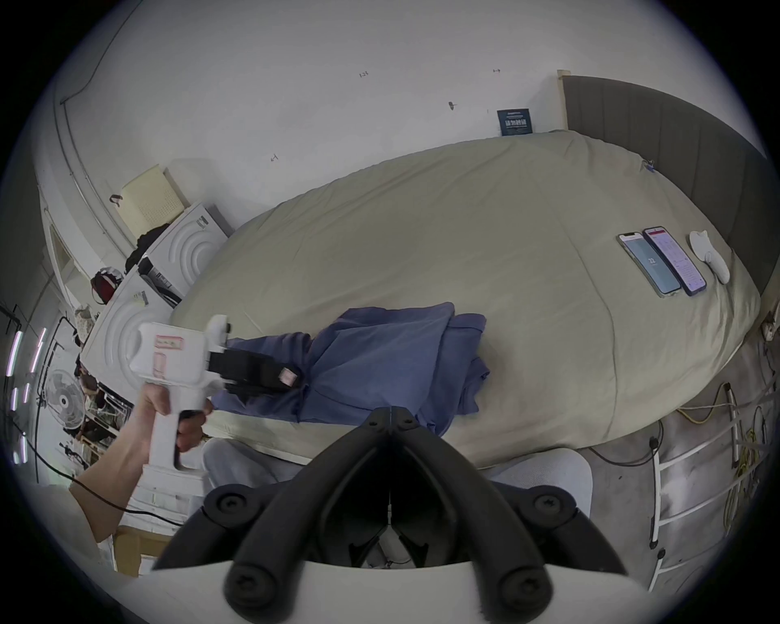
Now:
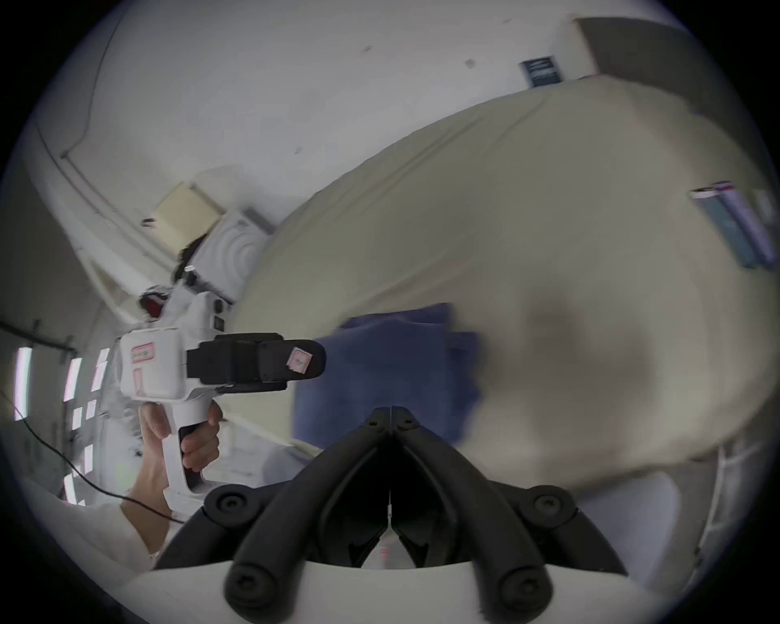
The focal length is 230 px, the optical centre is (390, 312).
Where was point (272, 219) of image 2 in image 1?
[232, 222]
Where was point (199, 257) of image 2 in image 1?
[157, 246]
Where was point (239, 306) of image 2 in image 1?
[188, 304]
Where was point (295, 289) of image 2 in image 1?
[250, 291]
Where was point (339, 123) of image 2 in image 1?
[316, 140]
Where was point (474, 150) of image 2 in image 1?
[431, 189]
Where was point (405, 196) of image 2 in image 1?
[363, 220]
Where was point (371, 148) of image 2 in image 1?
[340, 169]
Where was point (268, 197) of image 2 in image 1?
[233, 198]
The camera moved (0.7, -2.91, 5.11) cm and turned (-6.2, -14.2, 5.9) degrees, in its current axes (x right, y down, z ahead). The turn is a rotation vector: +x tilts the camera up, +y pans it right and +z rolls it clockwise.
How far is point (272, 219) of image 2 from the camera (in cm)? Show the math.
Match in image 1: (232, 222)
Lens distortion: too large to triangulate
Estimated depth ≈ 147.1 cm
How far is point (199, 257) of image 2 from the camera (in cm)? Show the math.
Match in image 1: (157, 246)
Lens distortion: too large to triangulate
Estimated depth ≈ 98.5 cm
